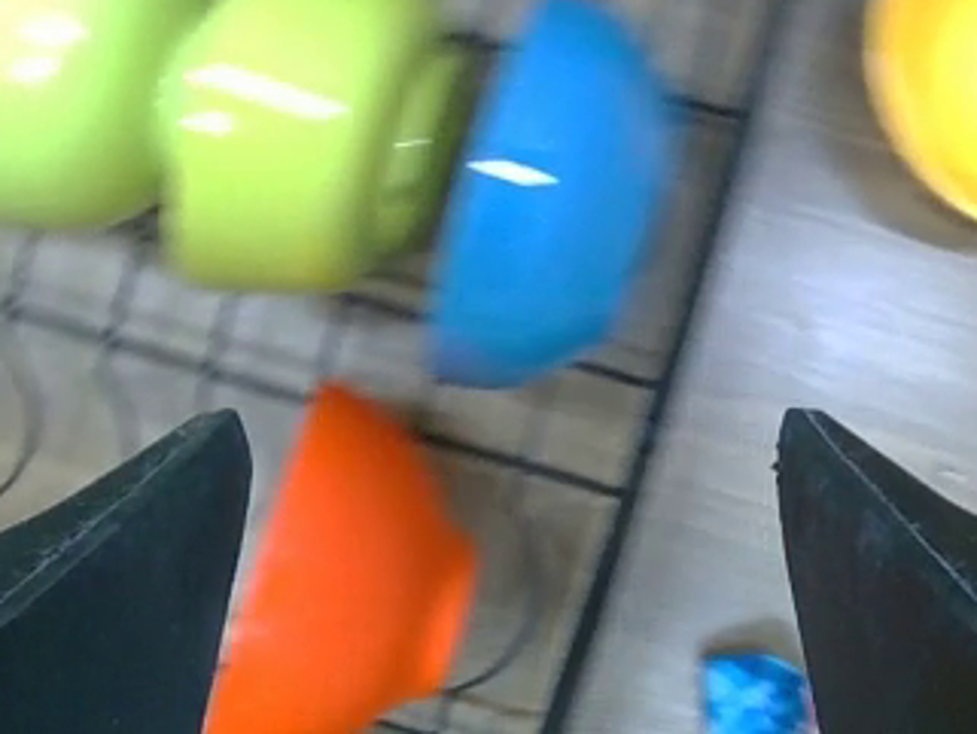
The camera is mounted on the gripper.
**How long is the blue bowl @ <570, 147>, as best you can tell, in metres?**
Estimated 0.103 metres.

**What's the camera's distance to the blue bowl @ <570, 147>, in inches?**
Its depth is about 11.3 inches.

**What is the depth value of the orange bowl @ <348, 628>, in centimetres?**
The depth is 29.8 centimetres.

